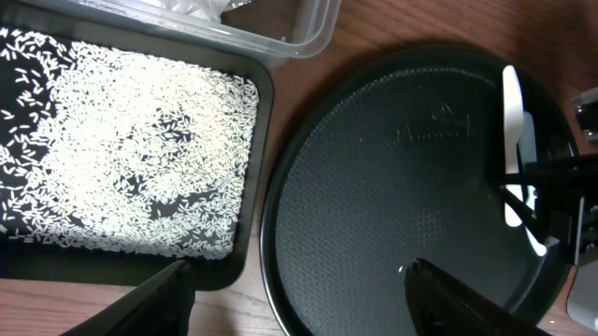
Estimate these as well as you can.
Is the target, the shallow black tray at pixel (34, 261), left or right of where the fingers are? Answer: left
What's the approach distance from the fingertips to the shallow black tray at pixel (34, 261)? Give it in inches. Leave out the unit. Answer: 4.3
